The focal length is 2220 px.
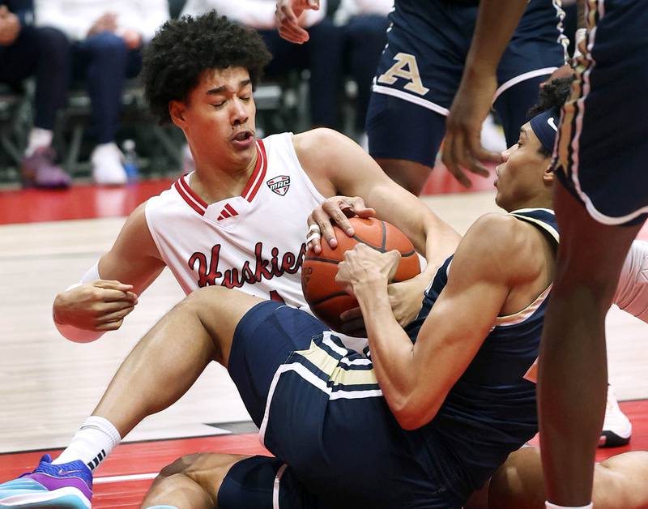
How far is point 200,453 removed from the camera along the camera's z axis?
5916 millimetres

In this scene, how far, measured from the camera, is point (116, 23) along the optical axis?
18.9m

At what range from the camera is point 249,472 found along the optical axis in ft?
18.6

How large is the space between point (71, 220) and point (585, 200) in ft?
40.0

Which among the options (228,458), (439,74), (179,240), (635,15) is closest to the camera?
(635,15)

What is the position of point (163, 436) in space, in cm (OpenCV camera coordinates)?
(-53, 60, 739)

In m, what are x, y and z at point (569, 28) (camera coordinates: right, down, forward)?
(2.12, -1.94, 19.16)

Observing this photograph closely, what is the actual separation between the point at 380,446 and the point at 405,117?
136 inches

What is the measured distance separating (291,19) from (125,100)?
514 inches

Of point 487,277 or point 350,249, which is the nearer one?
point 487,277

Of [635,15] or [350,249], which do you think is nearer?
[635,15]

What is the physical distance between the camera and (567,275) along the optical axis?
13.7 ft

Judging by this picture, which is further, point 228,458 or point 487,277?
point 228,458

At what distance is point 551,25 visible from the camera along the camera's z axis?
8.33 m

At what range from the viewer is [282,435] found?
17.6 feet

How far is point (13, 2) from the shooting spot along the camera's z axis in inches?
714

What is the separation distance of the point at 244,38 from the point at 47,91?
1122 centimetres

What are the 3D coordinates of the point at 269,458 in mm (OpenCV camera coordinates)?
(-142, 529, 5777)

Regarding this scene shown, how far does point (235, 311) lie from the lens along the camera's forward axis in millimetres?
5850

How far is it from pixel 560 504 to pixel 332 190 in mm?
3002

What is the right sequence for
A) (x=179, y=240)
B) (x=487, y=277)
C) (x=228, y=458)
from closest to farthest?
(x=487, y=277) → (x=228, y=458) → (x=179, y=240)

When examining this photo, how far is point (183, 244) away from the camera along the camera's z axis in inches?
278

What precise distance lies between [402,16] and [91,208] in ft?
27.9
